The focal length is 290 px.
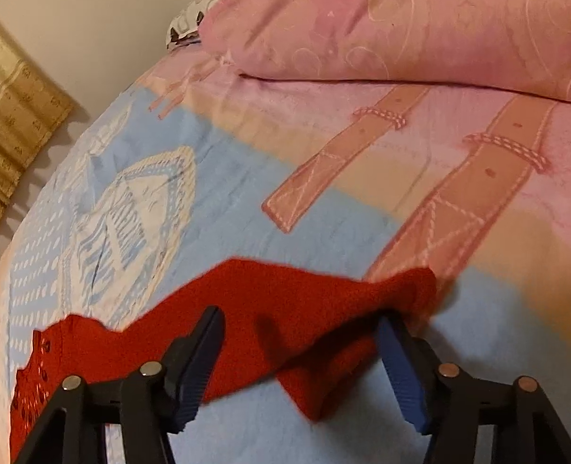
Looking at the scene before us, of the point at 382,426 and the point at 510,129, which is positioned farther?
the point at 510,129

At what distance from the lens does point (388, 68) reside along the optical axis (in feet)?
0.743

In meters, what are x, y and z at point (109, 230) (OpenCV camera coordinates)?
(-0.269, -0.003, 0.387)

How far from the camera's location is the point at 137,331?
8.53 inches

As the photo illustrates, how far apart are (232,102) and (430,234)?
35.5 centimetres

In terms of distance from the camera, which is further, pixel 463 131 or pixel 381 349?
pixel 463 131

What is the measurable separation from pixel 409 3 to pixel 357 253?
223mm

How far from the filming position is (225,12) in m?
0.350

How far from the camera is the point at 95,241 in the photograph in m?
0.394

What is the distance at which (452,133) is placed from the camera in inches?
7.08

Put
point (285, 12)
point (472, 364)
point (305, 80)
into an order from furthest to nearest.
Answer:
point (305, 80) → point (285, 12) → point (472, 364)

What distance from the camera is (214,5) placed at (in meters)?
0.360

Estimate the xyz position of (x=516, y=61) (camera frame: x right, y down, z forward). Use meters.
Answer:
(0.170, -0.130, 0.136)

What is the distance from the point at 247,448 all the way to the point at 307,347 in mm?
78

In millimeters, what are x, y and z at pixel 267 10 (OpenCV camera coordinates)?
(-27, -286, 296)

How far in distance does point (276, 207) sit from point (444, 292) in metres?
0.149

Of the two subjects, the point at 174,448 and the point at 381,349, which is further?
the point at 174,448

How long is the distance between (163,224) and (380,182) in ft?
0.816

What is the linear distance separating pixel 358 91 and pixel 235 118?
17.2cm

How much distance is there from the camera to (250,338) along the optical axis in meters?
0.147

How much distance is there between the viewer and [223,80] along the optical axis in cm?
46.6

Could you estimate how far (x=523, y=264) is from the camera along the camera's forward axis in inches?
4.24

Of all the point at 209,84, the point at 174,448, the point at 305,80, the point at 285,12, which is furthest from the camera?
the point at 209,84
